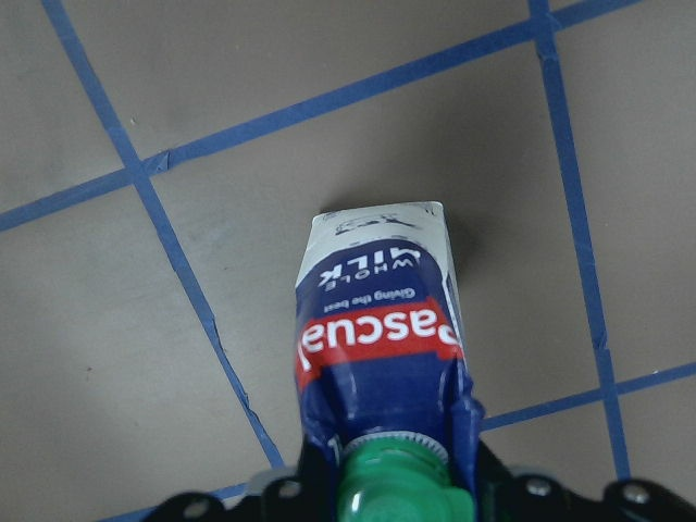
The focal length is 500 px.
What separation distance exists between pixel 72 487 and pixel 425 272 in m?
0.357

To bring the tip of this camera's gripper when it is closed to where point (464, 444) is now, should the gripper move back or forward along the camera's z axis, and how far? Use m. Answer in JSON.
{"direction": "back", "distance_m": 0.026}

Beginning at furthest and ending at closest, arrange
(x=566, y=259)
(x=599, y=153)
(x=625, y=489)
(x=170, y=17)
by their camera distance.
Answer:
(x=566, y=259)
(x=599, y=153)
(x=170, y=17)
(x=625, y=489)

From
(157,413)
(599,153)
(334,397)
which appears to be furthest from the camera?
(157,413)

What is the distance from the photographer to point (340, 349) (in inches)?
5.57

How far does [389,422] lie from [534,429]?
26.1cm

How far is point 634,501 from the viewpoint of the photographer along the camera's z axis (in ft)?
0.338

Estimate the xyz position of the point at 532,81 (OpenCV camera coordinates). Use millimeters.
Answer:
(96, -96, 272)

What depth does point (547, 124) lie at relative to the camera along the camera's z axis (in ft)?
0.918

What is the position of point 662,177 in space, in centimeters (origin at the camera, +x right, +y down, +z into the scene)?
(17.8, -4.6, 29.0)

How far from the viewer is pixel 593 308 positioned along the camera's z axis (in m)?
0.319

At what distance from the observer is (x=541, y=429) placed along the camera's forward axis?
0.353m

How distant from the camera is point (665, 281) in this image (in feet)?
1.027

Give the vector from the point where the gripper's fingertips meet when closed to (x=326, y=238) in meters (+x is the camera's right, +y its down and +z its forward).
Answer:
(-0.022, -0.068, 0.053)

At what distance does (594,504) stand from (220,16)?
0.869 ft

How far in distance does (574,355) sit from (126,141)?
0.307 m

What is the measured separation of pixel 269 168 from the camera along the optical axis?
289 mm

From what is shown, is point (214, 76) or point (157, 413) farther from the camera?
point (157, 413)

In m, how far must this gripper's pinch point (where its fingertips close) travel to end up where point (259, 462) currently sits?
0.238

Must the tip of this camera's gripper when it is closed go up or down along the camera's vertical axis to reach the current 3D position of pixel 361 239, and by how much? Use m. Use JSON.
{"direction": "up", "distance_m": 0.067}

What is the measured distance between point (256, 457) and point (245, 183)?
0.201m

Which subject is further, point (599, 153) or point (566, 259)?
point (566, 259)

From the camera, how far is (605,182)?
0.291m

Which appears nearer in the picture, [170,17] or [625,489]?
[625,489]

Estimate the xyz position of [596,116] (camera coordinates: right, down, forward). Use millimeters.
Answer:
(134, -78, 278)

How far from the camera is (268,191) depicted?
294 millimetres

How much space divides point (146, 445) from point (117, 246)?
0.497 feet
